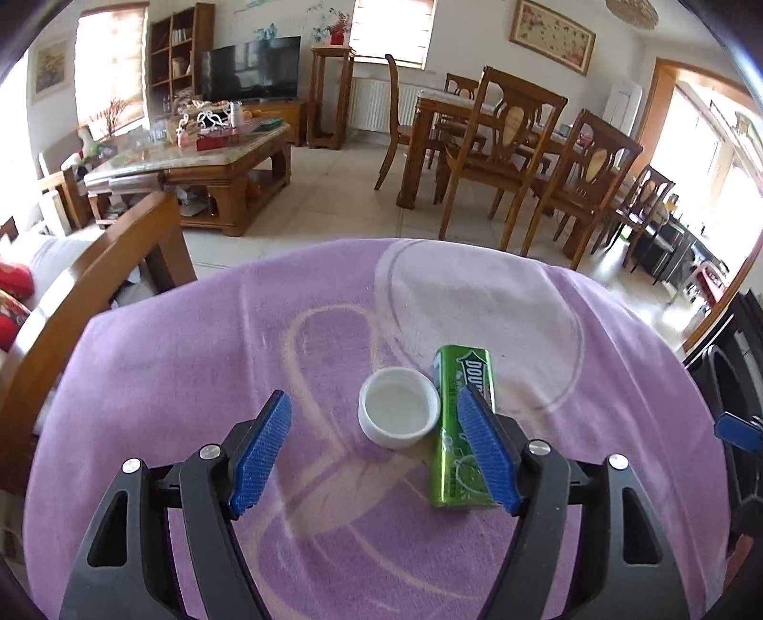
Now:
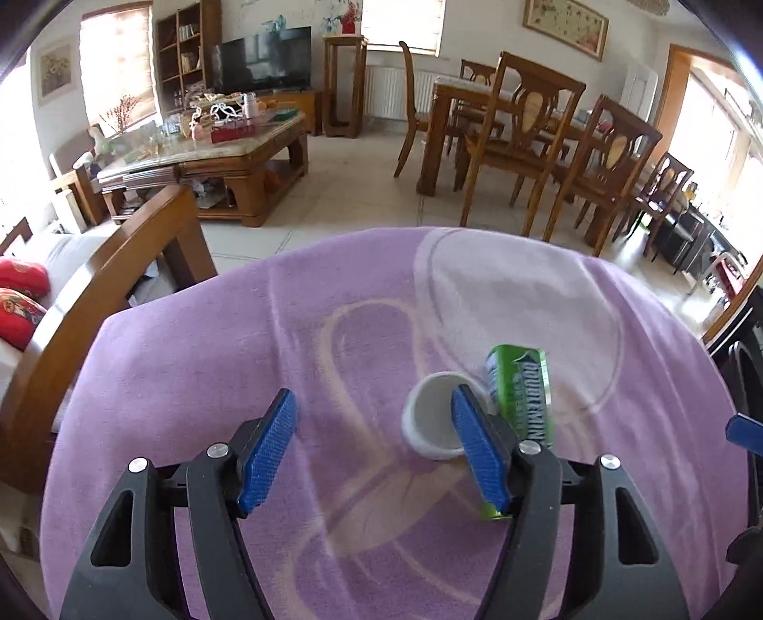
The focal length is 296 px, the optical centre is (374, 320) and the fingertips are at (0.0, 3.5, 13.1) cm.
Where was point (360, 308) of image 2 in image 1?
[323, 312]
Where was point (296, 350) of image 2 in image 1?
[263, 348]
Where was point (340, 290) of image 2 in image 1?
[306, 295]
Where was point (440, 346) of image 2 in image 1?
[396, 347]
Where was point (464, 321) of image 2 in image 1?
[421, 324]
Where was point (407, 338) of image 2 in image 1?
[365, 340]
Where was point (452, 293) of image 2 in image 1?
[410, 299]
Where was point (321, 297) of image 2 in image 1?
[289, 302]
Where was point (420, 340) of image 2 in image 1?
[378, 342]
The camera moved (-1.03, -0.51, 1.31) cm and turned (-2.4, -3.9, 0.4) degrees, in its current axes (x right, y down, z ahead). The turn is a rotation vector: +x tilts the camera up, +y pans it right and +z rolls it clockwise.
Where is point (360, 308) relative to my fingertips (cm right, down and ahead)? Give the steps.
Match in image 1: (323, 312)
Lens distortion: small
With the camera's turn undone = (323, 312) rotated by (2.4, 3.9, -0.4) degrees = (343, 300)
Parallax in x = 343 - 360 = -17 px
Pixels from centre = 343 - 374 = -31 px
Depth = (focal length * move right - pixels from centre * move ahead) / parallax = (296 * (-1.03) - (-31) * 1.31) / (-17) = (-304.88 - (-40.61)) / (-17) = -264.27 / (-17) = 15.5 cm
Right of the camera = (x - centre x) * depth / focal length = (360 - 374) * 15.5 / 296 = -0.7 cm
Down from the camera = (y - centre y) * depth / focal length = (308 - 320) * 15.5 / 296 = -0.6 cm
From the fingertips = (right, down, depth) - fingertips = (-0.7, -0.6, 15.5) - (0.0, 3.5, 13.1) = (-0.7, -4.1, 2.4) cm
Between the fingers? no
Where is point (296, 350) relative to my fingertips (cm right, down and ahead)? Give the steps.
Match in image 1: (263, 348)
Lens distortion: too large to triangulate
Depth by eye ~ 13.7 cm
Right of the camera = (x - centre x) * depth / focal length = (296 - 374) * 13.7 / 296 = -3.6 cm
Down from the camera = (y - centre y) * depth / focal length = (350 - 320) * 13.7 / 296 = 1.4 cm
From the fingertips = (right, down, depth) - fingertips = (-3.6, 1.4, 13.7) - (0.0, 3.5, 13.1) = (-3.6, -2.1, 0.6) cm
Between the fingers? maybe
